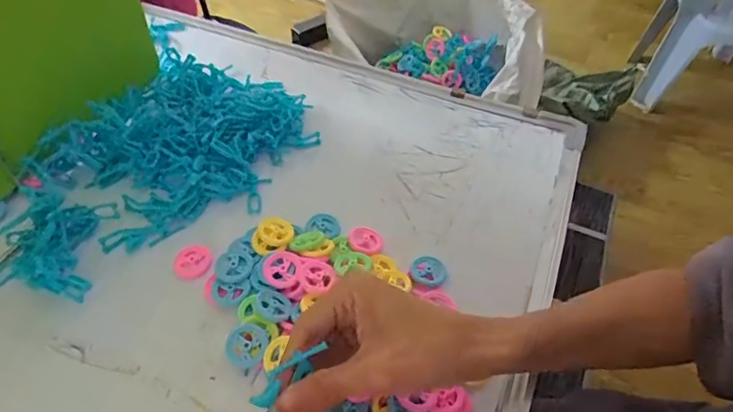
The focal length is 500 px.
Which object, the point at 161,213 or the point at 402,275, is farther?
the point at 161,213

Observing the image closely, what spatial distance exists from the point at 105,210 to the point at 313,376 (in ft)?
0.868

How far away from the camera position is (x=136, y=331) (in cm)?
37.0

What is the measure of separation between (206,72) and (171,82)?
3.9 centimetres

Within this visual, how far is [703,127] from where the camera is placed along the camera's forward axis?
1.320 metres

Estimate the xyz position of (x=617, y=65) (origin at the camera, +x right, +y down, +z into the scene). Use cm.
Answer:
(86.0, -48.0, 170.5)

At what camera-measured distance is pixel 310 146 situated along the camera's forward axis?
500 mm

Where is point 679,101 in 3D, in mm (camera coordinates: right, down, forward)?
(849, -283, 1351)

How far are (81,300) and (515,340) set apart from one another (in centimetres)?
31.1

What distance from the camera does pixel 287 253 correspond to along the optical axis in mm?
393

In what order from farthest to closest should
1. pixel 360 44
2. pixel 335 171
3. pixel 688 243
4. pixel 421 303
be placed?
pixel 688 243 → pixel 360 44 → pixel 335 171 → pixel 421 303

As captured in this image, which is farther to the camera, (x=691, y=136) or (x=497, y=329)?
(x=691, y=136)

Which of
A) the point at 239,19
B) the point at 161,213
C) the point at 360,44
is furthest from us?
the point at 239,19

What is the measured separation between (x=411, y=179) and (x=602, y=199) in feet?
2.691

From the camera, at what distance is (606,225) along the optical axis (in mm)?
1092

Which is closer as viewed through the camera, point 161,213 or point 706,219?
point 161,213

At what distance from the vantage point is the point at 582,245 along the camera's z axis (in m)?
1.095

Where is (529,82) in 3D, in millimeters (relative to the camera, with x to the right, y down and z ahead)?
(282, -214, 860)

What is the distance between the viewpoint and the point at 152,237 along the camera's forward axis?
418 mm

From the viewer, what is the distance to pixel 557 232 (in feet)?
1.487

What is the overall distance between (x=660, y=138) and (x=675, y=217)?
276 mm

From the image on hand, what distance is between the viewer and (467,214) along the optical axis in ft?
1.511

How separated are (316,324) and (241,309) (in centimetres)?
11.8
